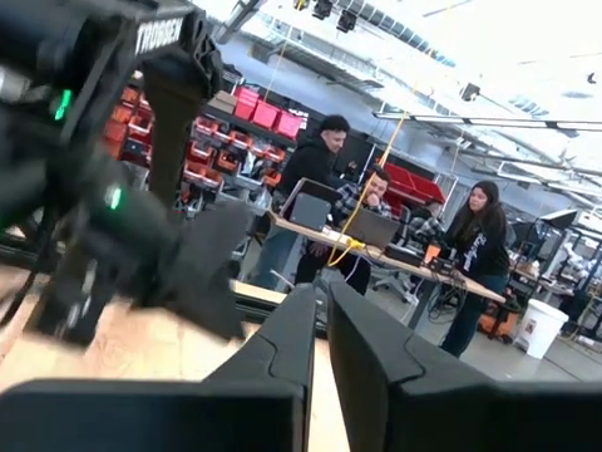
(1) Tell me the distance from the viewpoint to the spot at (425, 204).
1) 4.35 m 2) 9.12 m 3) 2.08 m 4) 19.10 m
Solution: 1
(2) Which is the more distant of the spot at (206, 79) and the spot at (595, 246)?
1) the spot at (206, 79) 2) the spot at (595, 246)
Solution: 2
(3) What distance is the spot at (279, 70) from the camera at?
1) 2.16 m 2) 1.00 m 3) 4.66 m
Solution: 3
